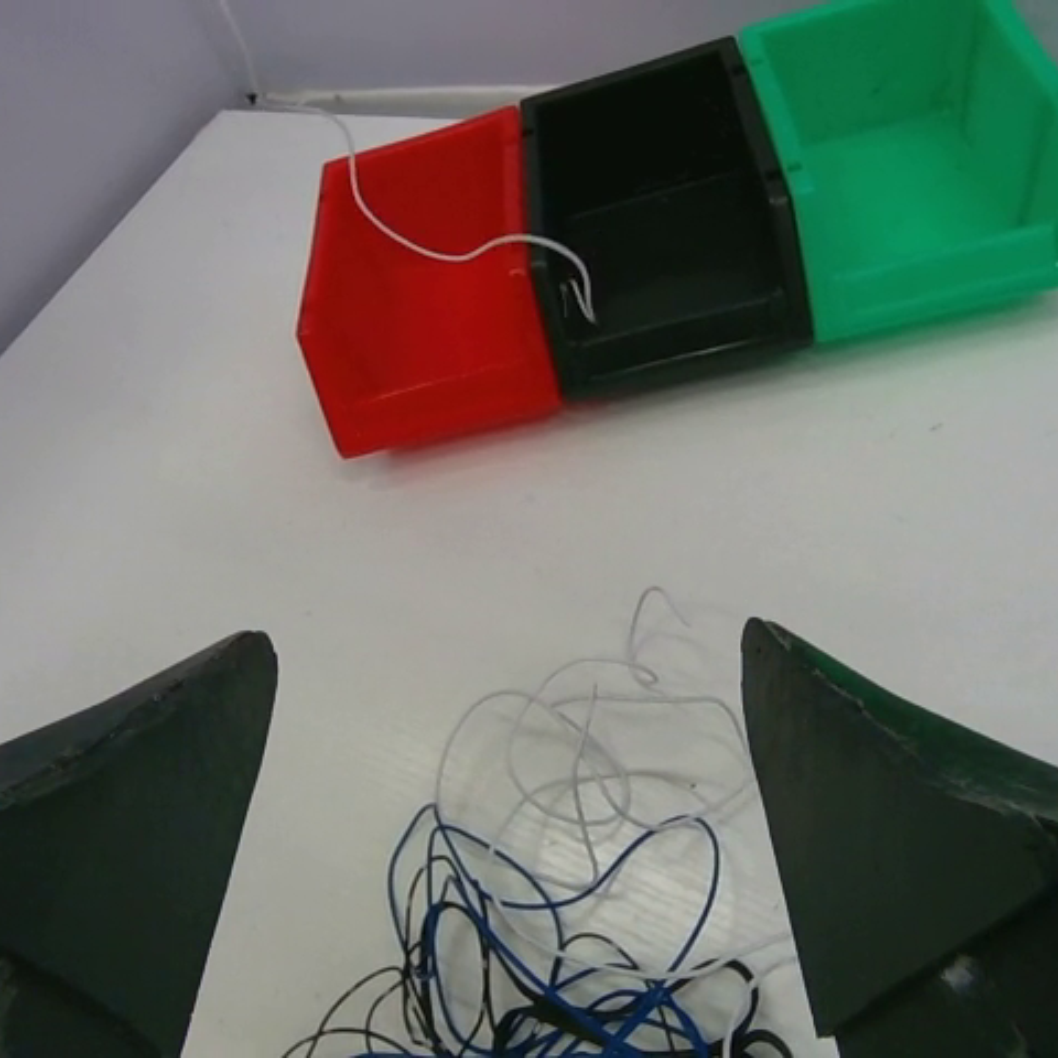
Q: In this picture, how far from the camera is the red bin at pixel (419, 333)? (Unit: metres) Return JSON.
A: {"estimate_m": 0.516}
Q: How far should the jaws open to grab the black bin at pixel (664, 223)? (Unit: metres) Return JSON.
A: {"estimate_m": 0.118}
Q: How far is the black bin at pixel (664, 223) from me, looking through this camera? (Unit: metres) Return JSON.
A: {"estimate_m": 0.508}
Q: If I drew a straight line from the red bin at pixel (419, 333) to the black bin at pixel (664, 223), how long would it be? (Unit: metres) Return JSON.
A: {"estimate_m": 0.157}
